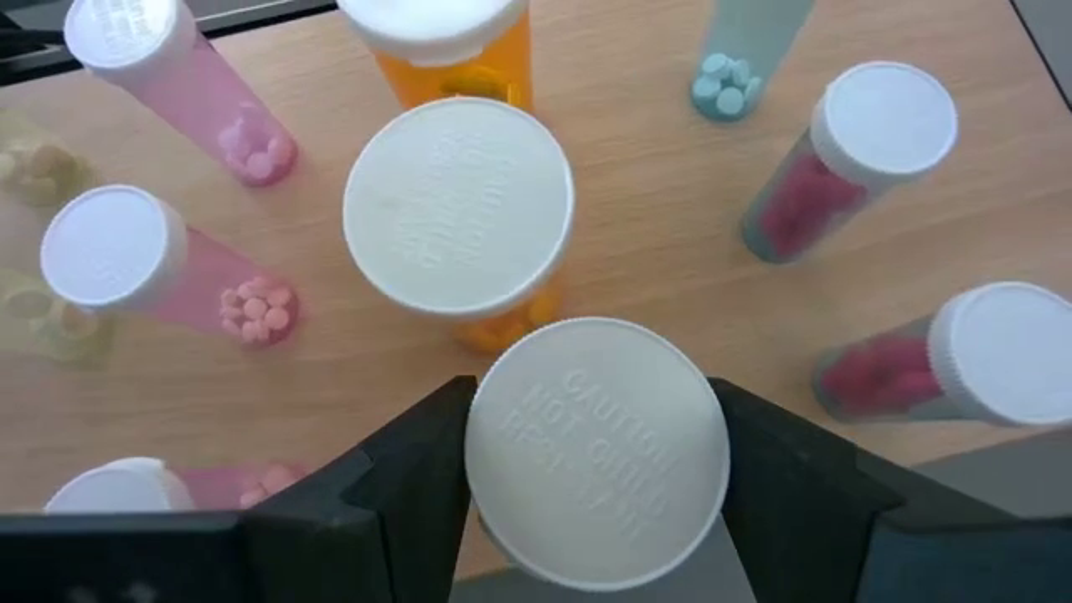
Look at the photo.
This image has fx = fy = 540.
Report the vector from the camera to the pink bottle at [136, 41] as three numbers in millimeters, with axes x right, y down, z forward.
-93, -61, 124
